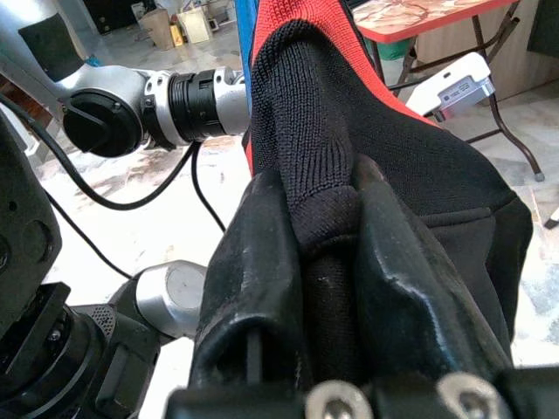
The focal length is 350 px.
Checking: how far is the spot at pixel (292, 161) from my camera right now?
0.073 m
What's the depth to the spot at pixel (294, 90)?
0.082 m
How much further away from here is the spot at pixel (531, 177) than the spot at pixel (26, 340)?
0.945 m
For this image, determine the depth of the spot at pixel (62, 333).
0.231 m
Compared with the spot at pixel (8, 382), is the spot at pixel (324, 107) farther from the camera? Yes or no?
no
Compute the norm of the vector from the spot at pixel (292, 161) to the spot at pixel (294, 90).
0.020 m
